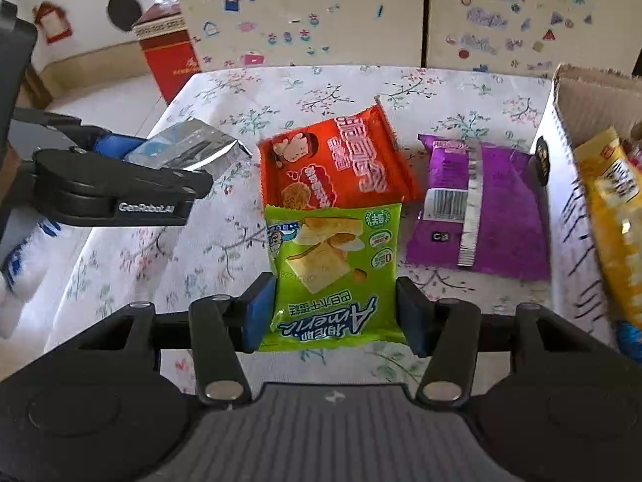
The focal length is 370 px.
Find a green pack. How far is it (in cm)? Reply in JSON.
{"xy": [333, 257], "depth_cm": 15.0}
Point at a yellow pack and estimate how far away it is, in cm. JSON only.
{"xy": [622, 235], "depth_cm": 11.9}
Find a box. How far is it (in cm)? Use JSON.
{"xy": [161, 34], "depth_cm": 56.2}
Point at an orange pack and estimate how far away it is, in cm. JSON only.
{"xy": [346, 161], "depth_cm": 24.8}
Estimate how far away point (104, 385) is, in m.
0.05
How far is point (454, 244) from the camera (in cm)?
21.9
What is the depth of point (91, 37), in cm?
90.7
